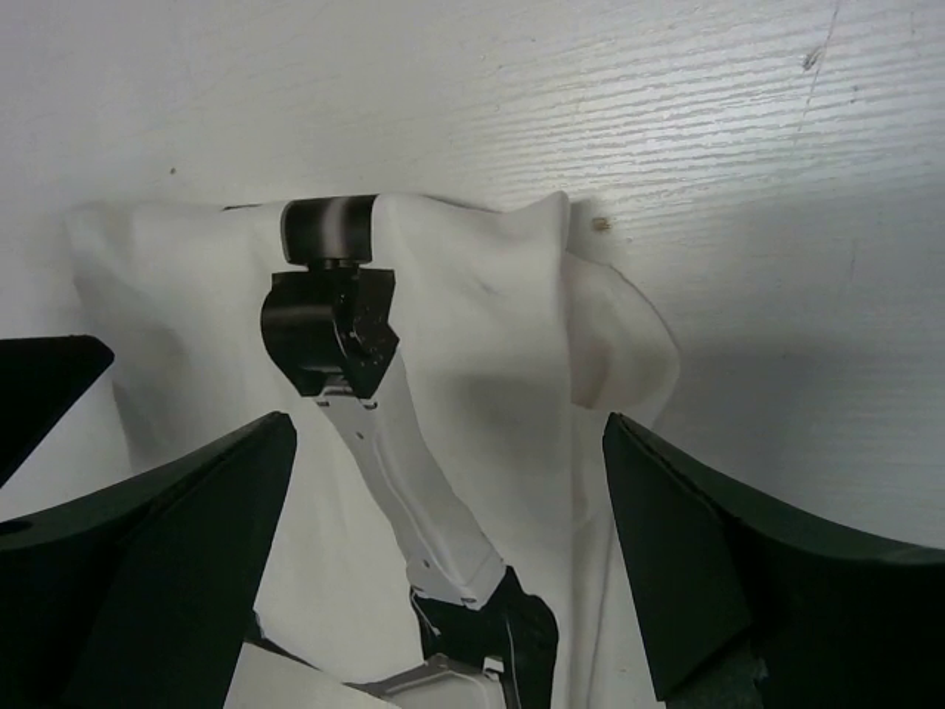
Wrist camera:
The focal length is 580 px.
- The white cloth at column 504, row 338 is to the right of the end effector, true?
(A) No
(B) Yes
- B
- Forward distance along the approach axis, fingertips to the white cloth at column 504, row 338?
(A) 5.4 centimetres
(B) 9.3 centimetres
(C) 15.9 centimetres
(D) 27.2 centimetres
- A
